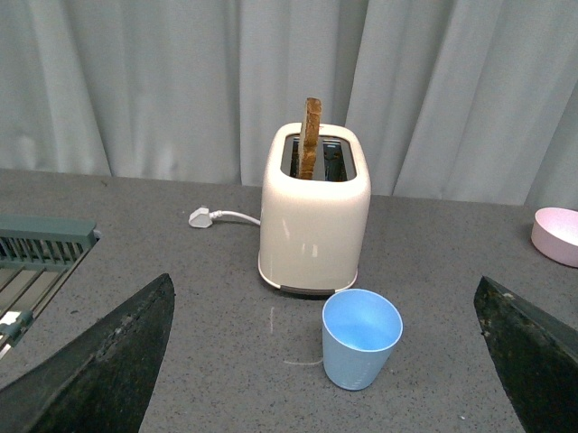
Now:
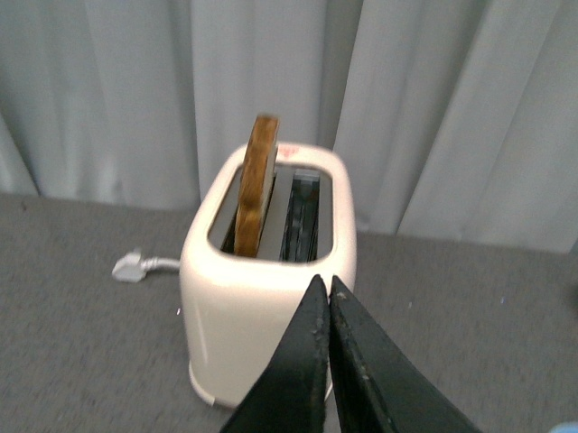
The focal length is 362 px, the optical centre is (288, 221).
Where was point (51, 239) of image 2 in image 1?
[132, 204]
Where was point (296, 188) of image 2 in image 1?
[324, 151]
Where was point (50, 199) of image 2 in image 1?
[122, 178]
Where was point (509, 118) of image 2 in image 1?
[470, 103]
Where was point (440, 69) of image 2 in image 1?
[419, 69]
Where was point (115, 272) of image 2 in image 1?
[191, 220]
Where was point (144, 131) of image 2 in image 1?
[203, 120]
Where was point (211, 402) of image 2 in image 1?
[278, 287]
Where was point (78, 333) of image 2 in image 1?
[174, 258]
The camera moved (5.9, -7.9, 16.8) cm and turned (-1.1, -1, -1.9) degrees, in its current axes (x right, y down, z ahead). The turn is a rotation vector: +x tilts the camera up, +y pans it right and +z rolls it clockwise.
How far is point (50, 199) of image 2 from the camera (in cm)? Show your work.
Match in image 1: (122, 178)
Lens distortion: small
With the camera's turn undone = (122, 178) rotated by (1.1, 1, 1.9) degrees = (131, 166)
Disparity in x = 131 - 50 = 81 px
Pixels from centre = 131 - 288 = -157 px
Depth = (focal length * move right - pixels from centre * move ahead) / disparity = (362 * 5.9 - (-157) * 16.8) / 81 = (2135.8 - (-2637.6)) / 81 = 4773.4 / 81 = 58.9 cm
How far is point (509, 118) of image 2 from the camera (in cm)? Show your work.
Match in image 1: (470, 103)
Lens distortion: small
With the camera's turn undone = (470, 103) rotated by (1.1, 1, 1.9) degrees = (483, 100)
Disparity in x = 483 - 509 = -26 px
Pixels from centre = 483 - 288 = 195 px
Depth = (focal length * move right - pixels from centre * move ahead) / disparity = (362 * 5.9 - 195 * 16.8) / (-26) = (2135.8 - 3276) / (-26) = -1140.2 / (-26) = 43.9 cm
